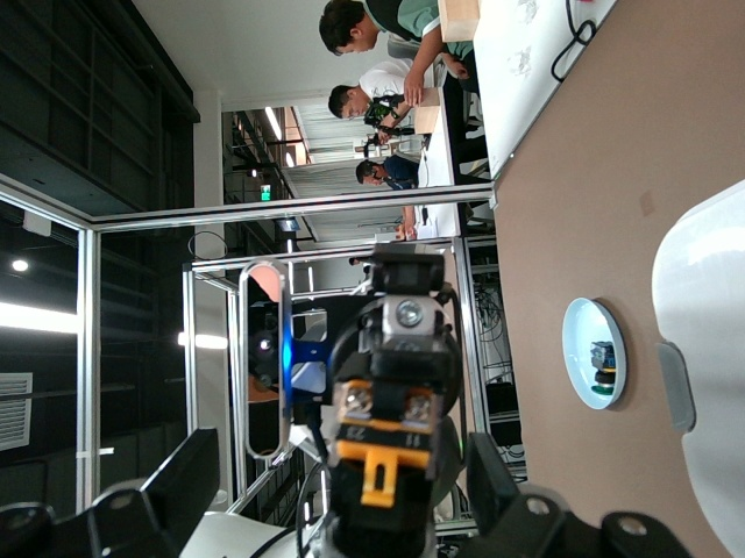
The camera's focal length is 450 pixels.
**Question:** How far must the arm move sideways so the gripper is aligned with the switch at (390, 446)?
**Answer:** Right 16 millimetres

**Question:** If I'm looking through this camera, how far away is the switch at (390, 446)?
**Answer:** 156 millimetres

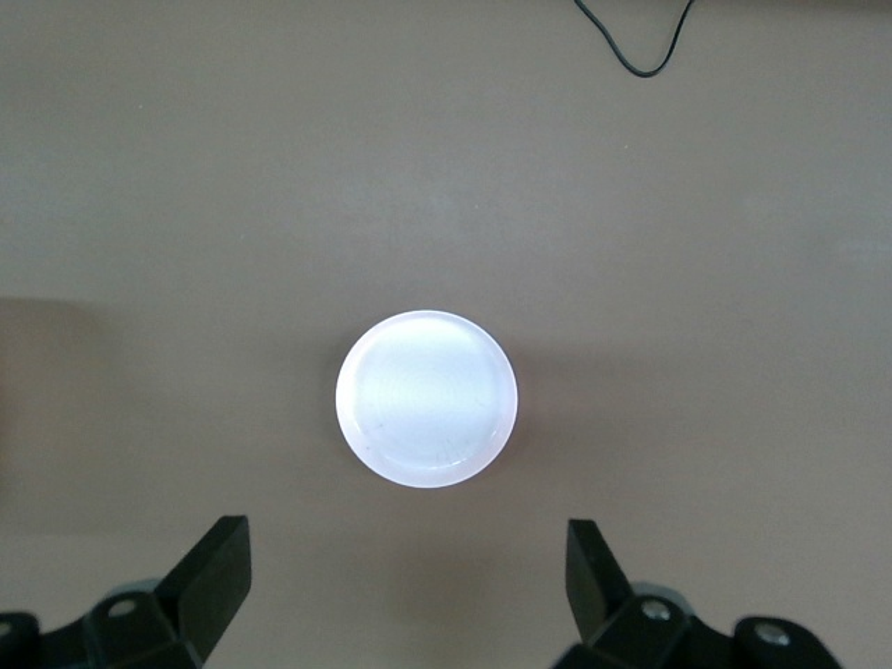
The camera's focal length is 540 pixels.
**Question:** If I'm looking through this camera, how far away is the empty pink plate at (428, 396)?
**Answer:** 563 millimetres

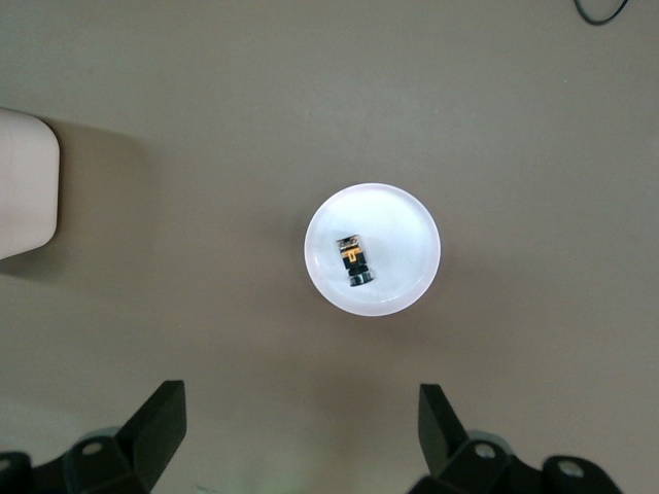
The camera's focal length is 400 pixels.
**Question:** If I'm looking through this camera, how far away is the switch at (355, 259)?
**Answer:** 543 millimetres

